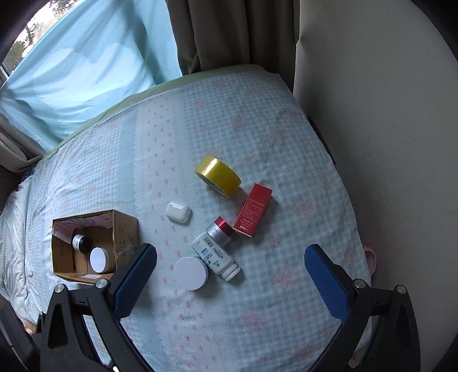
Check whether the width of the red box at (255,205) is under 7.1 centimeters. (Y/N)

Y.

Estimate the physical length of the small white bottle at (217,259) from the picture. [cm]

10.6 centimeters.

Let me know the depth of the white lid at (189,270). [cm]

31.7 centimeters.

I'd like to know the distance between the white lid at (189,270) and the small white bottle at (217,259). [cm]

5.9 centimeters.

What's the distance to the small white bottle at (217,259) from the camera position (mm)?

325 millimeters.

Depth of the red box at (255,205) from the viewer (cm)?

35.1 centimeters.

